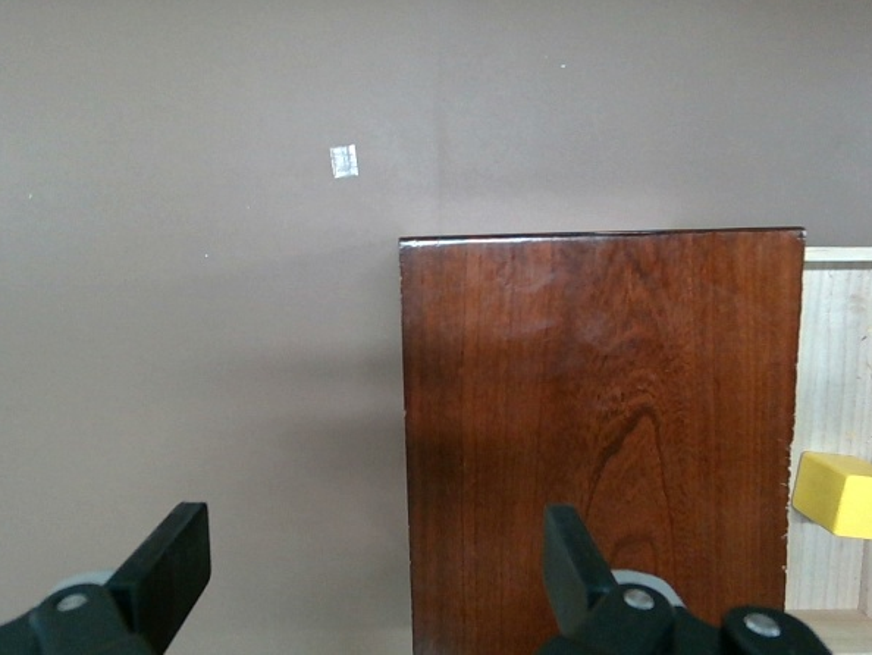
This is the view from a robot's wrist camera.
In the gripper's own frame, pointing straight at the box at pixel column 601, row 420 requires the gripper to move down.
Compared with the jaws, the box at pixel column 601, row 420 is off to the right.
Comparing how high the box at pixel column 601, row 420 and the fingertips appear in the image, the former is higher.
